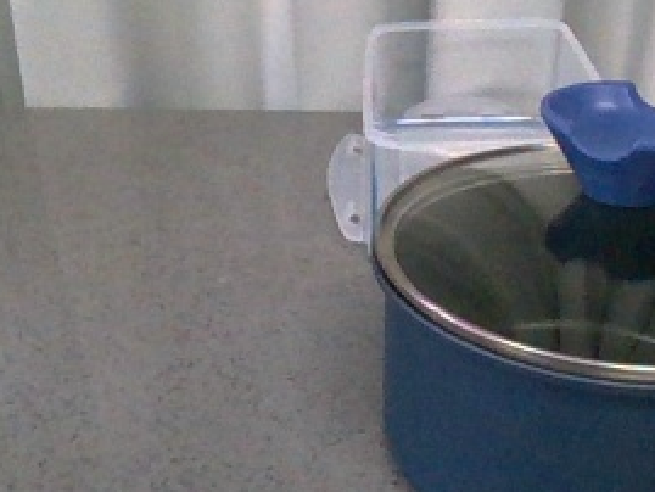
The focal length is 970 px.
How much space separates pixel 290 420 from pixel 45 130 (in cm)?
39.8

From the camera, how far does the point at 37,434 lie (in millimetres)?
398

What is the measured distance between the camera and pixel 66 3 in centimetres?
72.2

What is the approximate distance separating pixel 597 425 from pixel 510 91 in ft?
1.504

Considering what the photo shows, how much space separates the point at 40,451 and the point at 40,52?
0.428 metres

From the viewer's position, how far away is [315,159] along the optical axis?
66.0 cm

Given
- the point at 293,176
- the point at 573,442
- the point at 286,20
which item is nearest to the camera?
the point at 573,442

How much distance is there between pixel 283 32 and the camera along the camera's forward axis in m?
0.725

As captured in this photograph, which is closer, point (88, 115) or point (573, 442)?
point (573, 442)

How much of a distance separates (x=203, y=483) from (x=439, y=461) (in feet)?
0.312

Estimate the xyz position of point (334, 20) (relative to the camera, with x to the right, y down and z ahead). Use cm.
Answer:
(0.6, -15.9, 71.0)

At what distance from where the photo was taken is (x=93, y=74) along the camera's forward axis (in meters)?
0.748

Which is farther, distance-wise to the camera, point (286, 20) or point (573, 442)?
point (286, 20)

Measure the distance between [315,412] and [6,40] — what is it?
486 mm

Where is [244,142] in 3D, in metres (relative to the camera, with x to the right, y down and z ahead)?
(-0.057, -0.071, 0.691)

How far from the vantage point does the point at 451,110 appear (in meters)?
0.711

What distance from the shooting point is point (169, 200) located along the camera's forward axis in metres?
0.605

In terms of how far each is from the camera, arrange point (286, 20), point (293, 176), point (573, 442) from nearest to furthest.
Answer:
point (573, 442)
point (293, 176)
point (286, 20)

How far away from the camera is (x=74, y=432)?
399 millimetres

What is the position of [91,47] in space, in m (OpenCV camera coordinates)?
(-0.173, -0.144, 0.738)

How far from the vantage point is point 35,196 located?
0.616 meters

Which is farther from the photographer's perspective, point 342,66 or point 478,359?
point 342,66

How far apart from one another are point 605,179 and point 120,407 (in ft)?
0.726
